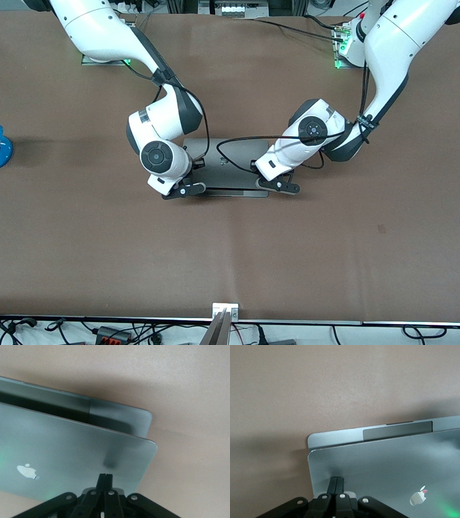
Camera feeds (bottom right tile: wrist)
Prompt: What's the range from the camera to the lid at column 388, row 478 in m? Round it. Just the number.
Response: 0.21

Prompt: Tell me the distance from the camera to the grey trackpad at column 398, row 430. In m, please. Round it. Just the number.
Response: 0.24

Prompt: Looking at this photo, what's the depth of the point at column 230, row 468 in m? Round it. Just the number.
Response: 0.18

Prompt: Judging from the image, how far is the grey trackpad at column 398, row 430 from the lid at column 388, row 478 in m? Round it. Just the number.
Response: 0.08

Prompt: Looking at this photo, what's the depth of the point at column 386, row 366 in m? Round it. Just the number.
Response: 0.22

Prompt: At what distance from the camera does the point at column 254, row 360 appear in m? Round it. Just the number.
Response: 0.18

